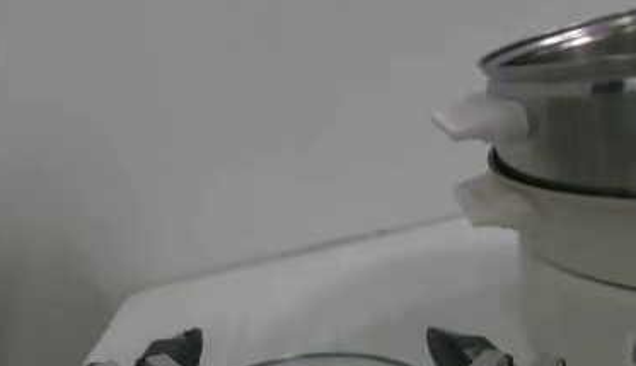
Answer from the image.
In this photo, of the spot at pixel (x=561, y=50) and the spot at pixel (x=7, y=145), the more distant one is the spot at pixel (x=7, y=145).
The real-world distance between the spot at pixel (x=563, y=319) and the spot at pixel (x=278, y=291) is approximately 34.7 cm.
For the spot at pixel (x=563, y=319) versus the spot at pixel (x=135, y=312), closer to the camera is the spot at pixel (x=563, y=319).
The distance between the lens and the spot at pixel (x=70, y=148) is 71.1 cm.
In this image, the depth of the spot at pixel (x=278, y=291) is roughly 64.2 cm.
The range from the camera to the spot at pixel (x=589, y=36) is 48.4 cm.
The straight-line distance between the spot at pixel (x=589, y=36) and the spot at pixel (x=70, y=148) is 59.4 cm.
